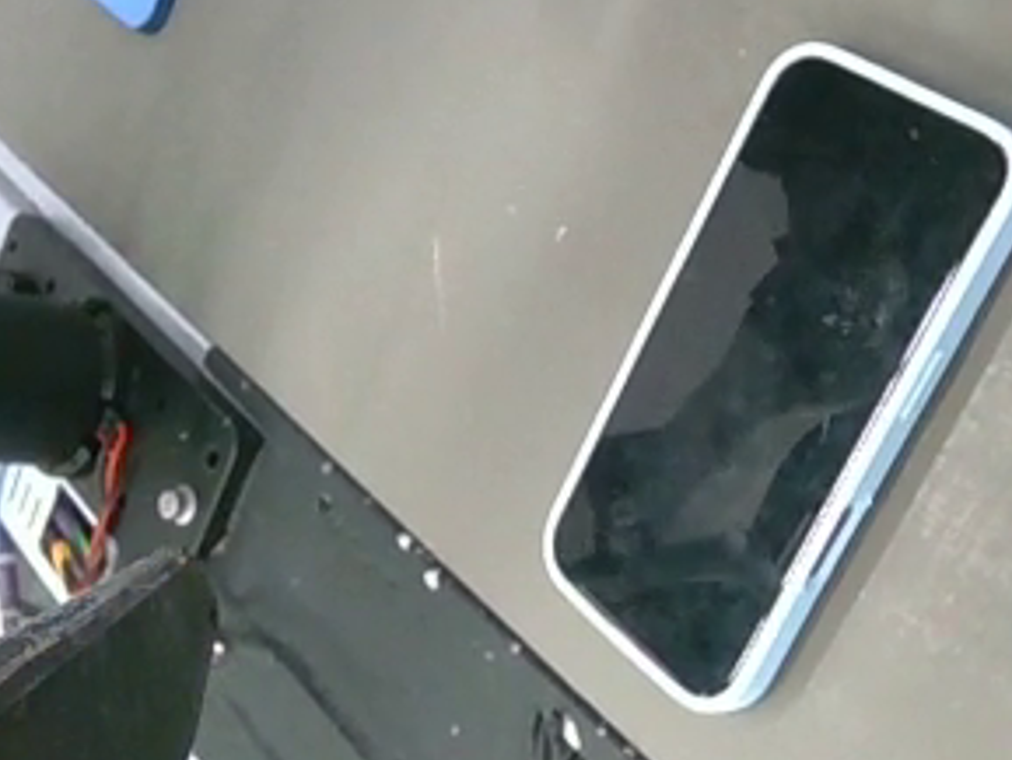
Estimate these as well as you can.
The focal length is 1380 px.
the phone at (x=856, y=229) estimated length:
15.2 centimeters
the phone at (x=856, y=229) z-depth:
31.1 centimeters
